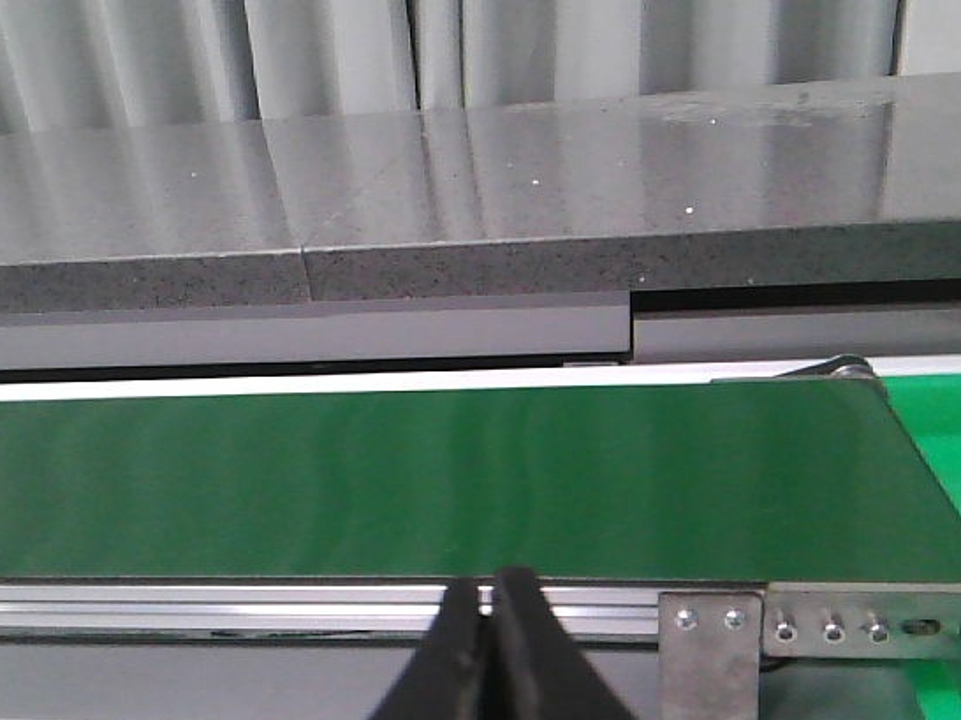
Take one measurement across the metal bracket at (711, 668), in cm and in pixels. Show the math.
True size ≈ 3.3 cm
Edge pixels: (660, 668), (759, 668)
Apparent size = 759 - 660 = 99 px
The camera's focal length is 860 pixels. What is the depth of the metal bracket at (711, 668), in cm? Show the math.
Depth = focal length * true size / apparent size = 860 * 3.3 / 99 = 28.7 cm
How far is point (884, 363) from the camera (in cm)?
57.9
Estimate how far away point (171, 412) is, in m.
0.437
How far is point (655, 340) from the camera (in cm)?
60.8
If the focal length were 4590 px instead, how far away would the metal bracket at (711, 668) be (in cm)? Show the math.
Depth = focal length * true size / apparent size = 4590 * 3.3 / 99 = 153.0 cm
